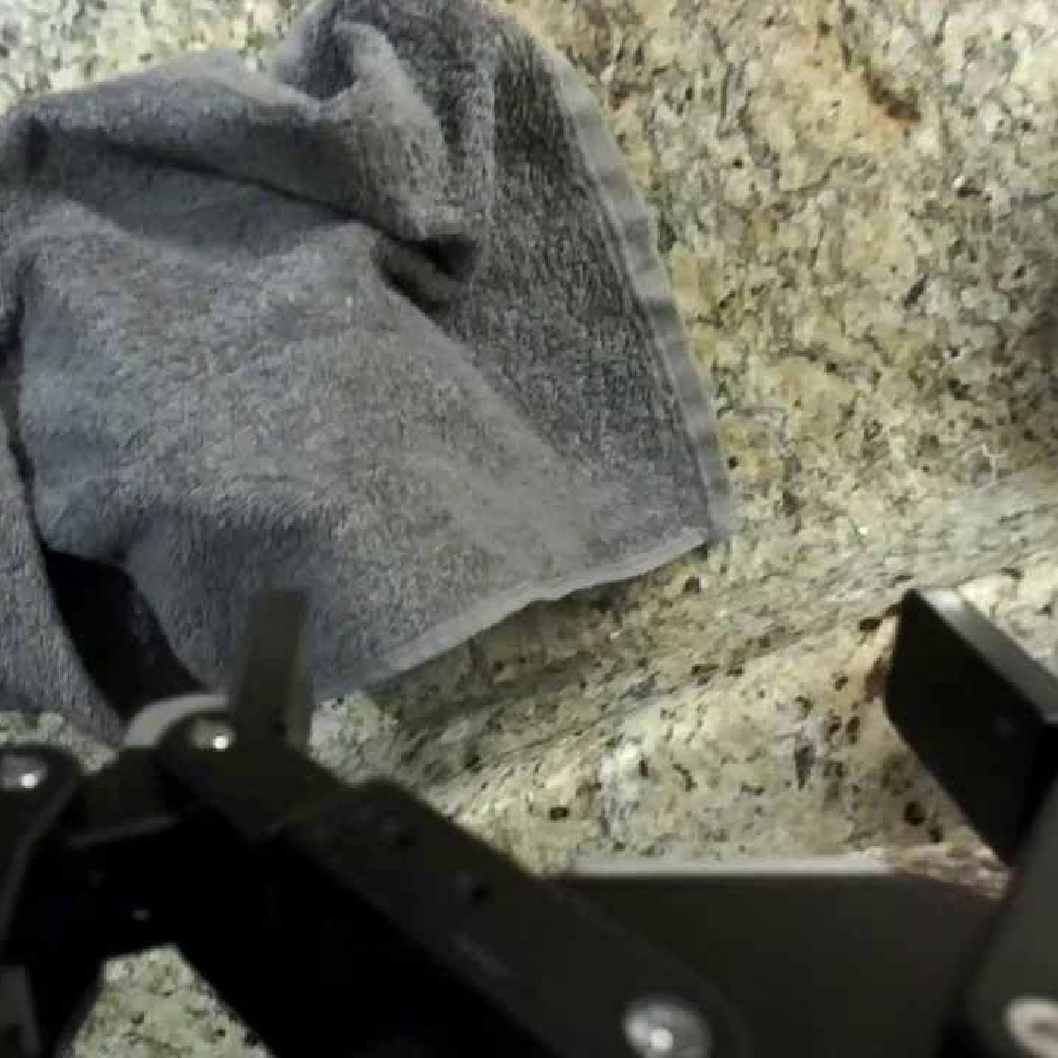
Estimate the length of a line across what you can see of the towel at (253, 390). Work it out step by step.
Actual size ≈ 22.3 cm
Edge pixels: (145, 71), (356, 690)
Size in the image = sqrt((356 - 145)^2 + (690 - 71)^2) = 654 px
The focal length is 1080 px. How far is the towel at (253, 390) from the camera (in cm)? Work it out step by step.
Depth = focal length * actual size / size in the image = 1080 * 22.3 / 654 = 36.8 cm
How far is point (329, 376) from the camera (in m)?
0.341
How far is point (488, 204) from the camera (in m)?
0.407
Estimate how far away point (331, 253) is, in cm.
37.1
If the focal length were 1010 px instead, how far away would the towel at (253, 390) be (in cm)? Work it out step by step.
Depth = focal length * actual size / size in the image = 1010 * 22.3 / 654 = 34.4 cm
